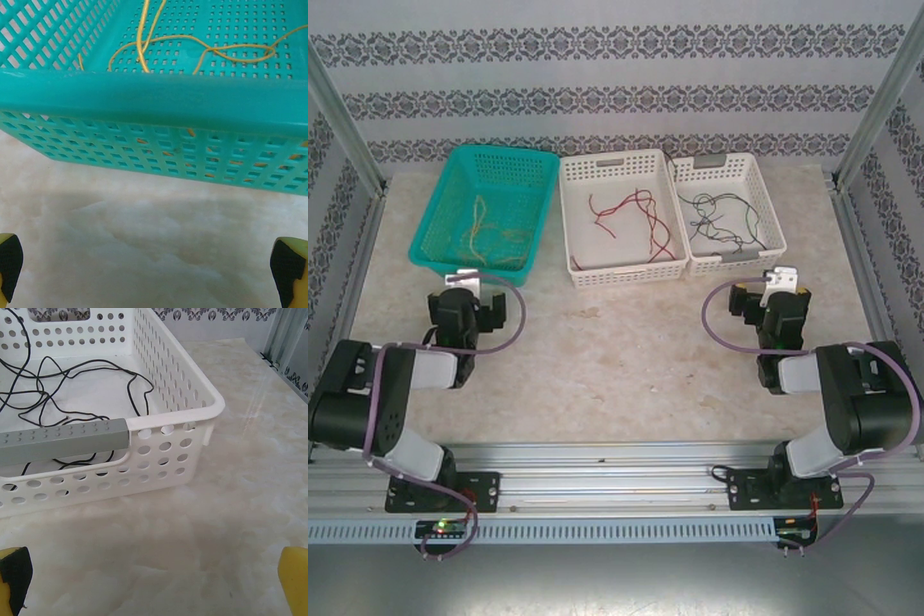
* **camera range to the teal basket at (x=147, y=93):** 2.6 inches
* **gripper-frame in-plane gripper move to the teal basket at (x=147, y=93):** right by 0.0 inches, then up by 2.3 inches
